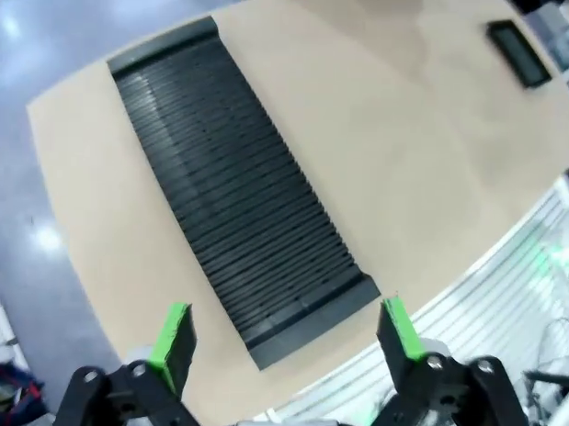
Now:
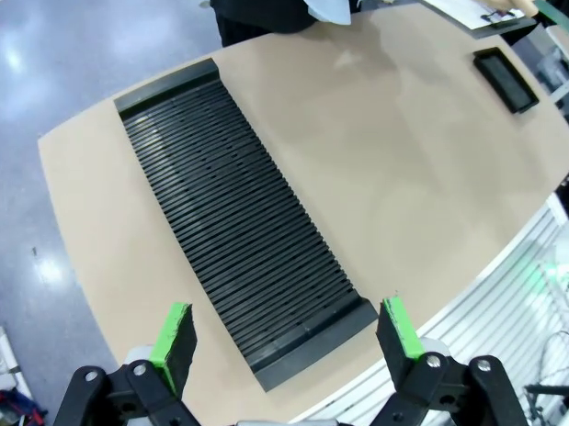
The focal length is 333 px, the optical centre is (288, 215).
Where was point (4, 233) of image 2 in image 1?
[0, 202]
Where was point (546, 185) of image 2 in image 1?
[554, 167]
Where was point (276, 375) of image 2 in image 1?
[271, 352]
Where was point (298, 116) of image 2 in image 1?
[301, 78]
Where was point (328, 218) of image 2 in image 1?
[331, 187]
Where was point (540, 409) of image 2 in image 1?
[537, 396]
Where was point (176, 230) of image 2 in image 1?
[169, 197]
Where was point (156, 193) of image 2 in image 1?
[149, 156]
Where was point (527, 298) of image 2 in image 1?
[530, 281]
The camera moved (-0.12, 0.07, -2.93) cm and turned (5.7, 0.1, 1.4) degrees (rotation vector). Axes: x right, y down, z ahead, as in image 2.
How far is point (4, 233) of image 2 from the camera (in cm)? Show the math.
Same point in image 1: (0, 202)
Lens distortion: too large to triangulate
Depth by eye: about 108.3 cm
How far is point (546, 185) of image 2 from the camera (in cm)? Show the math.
Same point in image 1: (554, 167)
Lens distortion: too large to triangulate
Depth by eye: about 61.2 cm
